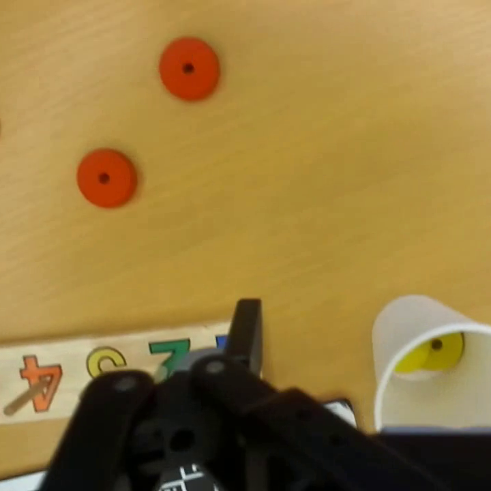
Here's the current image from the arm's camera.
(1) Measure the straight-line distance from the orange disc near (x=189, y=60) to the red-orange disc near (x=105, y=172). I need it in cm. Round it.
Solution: 9 centimetres
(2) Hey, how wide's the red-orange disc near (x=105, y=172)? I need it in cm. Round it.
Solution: 4 centimetres
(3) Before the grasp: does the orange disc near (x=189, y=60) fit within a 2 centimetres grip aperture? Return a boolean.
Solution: false
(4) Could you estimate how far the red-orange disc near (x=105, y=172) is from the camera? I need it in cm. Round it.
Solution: 32 centimetres
